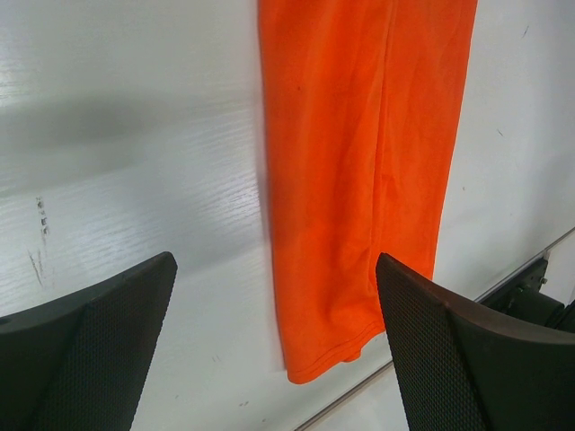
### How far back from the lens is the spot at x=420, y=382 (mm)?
98

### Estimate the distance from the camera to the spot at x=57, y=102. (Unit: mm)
159

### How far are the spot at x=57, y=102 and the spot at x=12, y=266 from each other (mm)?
83

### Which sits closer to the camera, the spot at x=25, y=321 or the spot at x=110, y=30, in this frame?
spot at x=25, y=321

